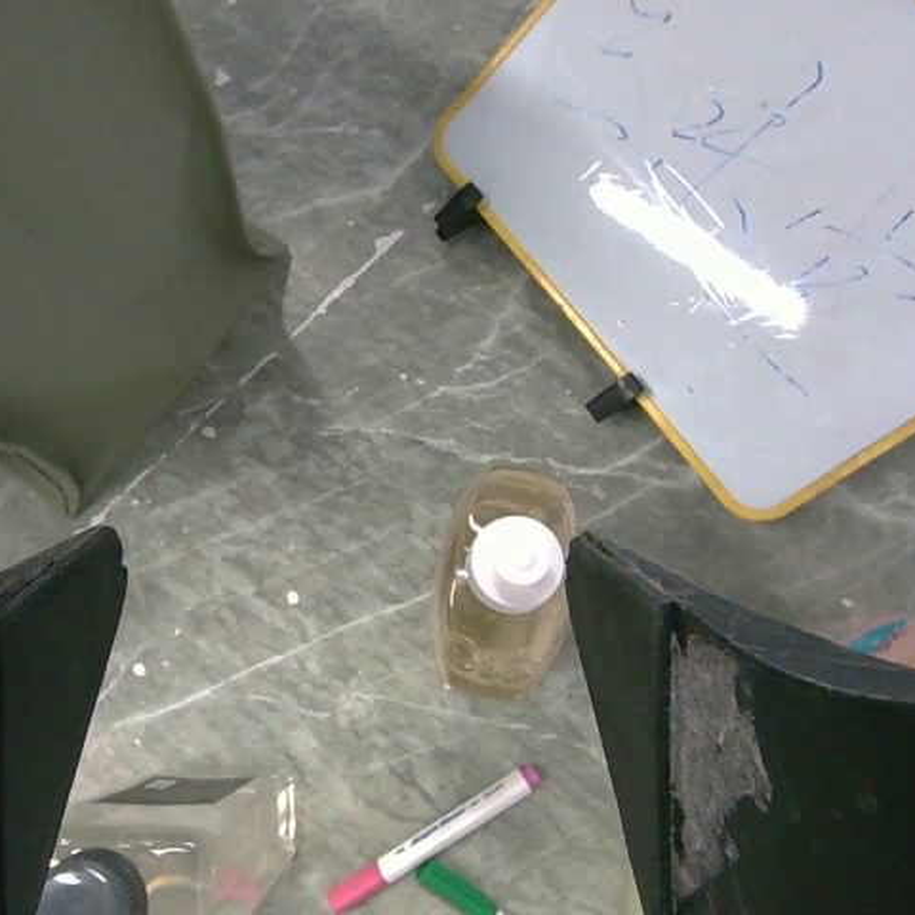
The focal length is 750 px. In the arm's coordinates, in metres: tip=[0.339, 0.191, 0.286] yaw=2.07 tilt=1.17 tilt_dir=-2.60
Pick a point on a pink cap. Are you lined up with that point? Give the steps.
Pink cap: at (368, 881)
Going straight down, the gripper lands at: (411, 621)
Offset right in the image ≈ -0.022 m
Offset up in the image ≈ -0.128 m
Image right, in the arm's axes = (cos(yaw), sin(yaw)) = (cos(2.07), sin(2.07)) = (-0.479, 0.878)
Image up, in the arm's axes = (-sin(yaw), cos(yaw)) = (-0.878, -0.479)
Move = offset right × image right + offset up × image up = -0.022 × (-0.479, 0.878) + (-0.128) × (-0.878, -0.479) = (0.123, 0.042) m
Goal = tip + move = (0.339, 0.191) + (0.123, 0.042) = (0.462, 0.233) m
Length of the move = √(0.123² + 0.042²) = 0.130 m
Lined up (within 0.02 m)? 0.130 ≥ 0.02, so no
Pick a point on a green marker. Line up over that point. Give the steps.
Green marker: at (437, 877)
Going straight down, the gripper lands at: (411, 621)
Offset right in the image ≈ 0.013 m
Offset up in the image ≈ -0.125 m
Image right, in the arm's axes = (cos(yaw), sin(yaw)) = (cos(2.07), sin(2.07)) = (-0.479, 0.878)
Image up, in the arm's axes = (-sin(yaw), cos(yaw)) = (-0.878, -0.479)
Move = offset right × image right + offset up × image up = 0.013 × (-0.479, 0.878) + (-0.125) × (-0.878, -0.479) = (0.104, 0.071) m
Goal = tip + move = (0.339, 0.191) + (0.104, 0.071) = (0.443, 0.262) m
Length of the move = √(0.104² + 0.071²) = 0.126 m
Lined up before the move (within 0.02 m)? 0.126 ≥ 0.02, so no
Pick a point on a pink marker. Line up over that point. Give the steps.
Pink marker: at (525, 780)
Going straight down, the gripper lands at: (411, 621)
Offset right in the image ≈ 0.058 m
Offset up in the image ≈ -0.079 m
Image right, in the arm's axes = (cos(yaw), sin(yaw)) = (cos(2.07), sin(2.07)) = (-0.479, 0.878)
Image up, in the arm's axes = (-sin(yaw), cos(yaw)) = (-0.878, -0.479)
Move = offset right × image right + offset up × image up = 0.058 × (-0.479, 0.878) + (-0.079) × (-0.878, -0.479) = (0.042, 0.089) m
Goal = tip + move = (0.339, 0.191) + (0.042, 0.089) = (0.381, 0.280) m
Length of the move = √(0.042² + 0.089²) = 0.098 m
Lined up before the move (within 0.02 m)? 0.098 ≥ 0.02, so no
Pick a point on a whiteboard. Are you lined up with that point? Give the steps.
Whiteboard: at (729, 180)
Going straight down, the gripper lands at: (411, 621)
Offset right in the image ≈ 0.167 m
Offset up in the image ≈ 0.215 m
Image right, in the arm's axes = (cos(yaw), sin(yaw)) = (cos(2.07), sin(2.07)) = (-0.479, 0.878)
Image up, in the arm's axes = (-sin(yaw), cos(yaw)) = (-0.878, -0.479)
Move = offset right × image right + offset up × image up = 0.167 × (-0.479, 0.878) + 0.215 × (-0.878, -0.479) = (-0.269, 0.044) m
Goal = tip + move = (0.339, 0.191) + (-0.269, 0.044) = (0.070, 0.235) m
Length of the move = √((-0.269)² + 0.044²) = 0.273 m
Lined up (within 0.02 m)? 0.273 ≥ 0.02, so no
